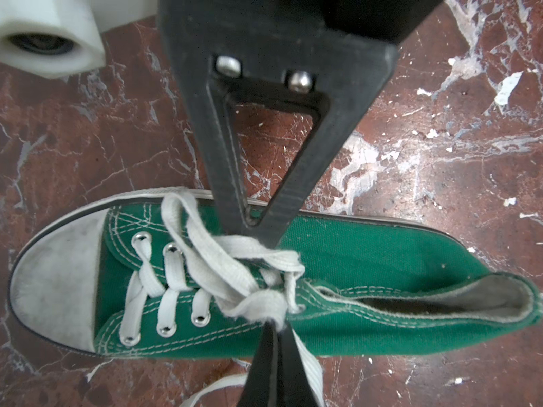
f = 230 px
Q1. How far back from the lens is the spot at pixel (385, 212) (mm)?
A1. 155

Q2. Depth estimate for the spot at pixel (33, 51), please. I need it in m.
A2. 0.091

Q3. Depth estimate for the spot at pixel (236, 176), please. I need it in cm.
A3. 8.6

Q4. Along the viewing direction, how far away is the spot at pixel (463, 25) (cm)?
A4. 15.8

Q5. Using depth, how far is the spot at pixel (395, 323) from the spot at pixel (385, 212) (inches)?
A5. 2.8

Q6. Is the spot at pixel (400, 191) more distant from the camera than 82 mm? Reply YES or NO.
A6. YES.

